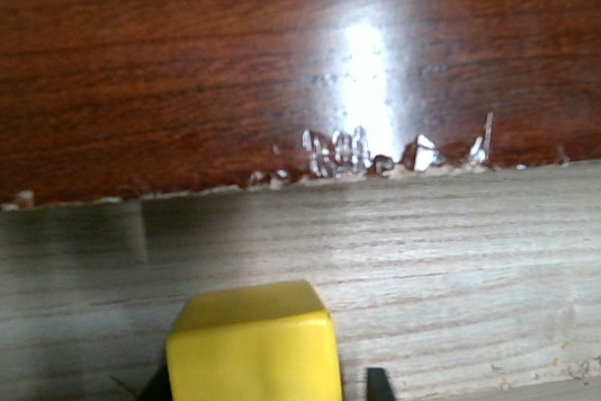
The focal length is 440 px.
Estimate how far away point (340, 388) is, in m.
0.13
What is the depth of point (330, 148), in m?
0.08
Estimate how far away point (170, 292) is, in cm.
16.8
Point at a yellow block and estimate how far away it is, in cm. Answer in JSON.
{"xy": [253, 367], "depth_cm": 12.6}
